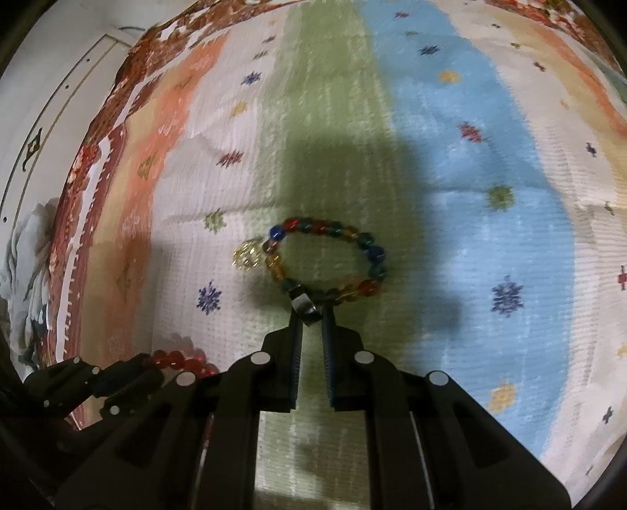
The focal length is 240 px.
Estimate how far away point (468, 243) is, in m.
0.11
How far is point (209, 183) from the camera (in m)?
0.18
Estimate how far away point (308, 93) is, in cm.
17.5
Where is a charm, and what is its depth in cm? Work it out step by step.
Pixel: (247, 255)
Endpoints: (246, 241), (248, 270)
Span in the image = √((248 − 246)² + (270 − 241)²) = 29 px
Real span ≈ 2.0 cm
Depth = focal length × real span ÷ span in the image = 240 × 2.0 ÷ 29 = 16.6 cm
